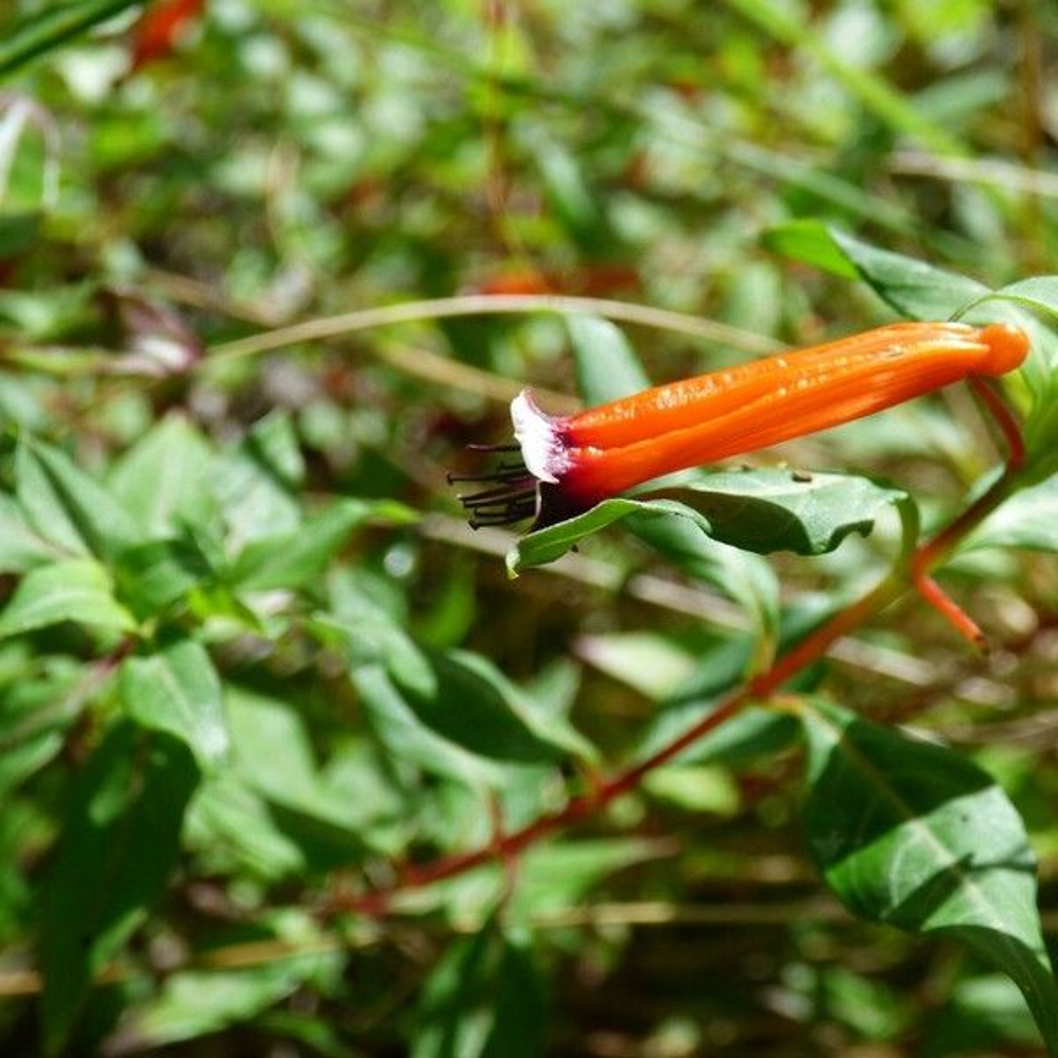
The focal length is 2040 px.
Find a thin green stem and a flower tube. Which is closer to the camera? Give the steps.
Thin green stem: pixel (485, 305), depth ≈ 14.4 cm
Flower tube: pixel (727, 413), depth ≈ 9.6 cm
Comparison: 9.6 < 14.4
Closer to the camera: flower tube
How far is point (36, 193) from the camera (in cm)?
15.1
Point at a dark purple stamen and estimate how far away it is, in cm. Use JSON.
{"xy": [503, 492], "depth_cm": 10.1}
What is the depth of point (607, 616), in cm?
19.3
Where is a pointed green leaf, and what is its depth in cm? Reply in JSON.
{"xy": [734, 515], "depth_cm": 9.7}
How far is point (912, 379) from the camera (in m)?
0.098
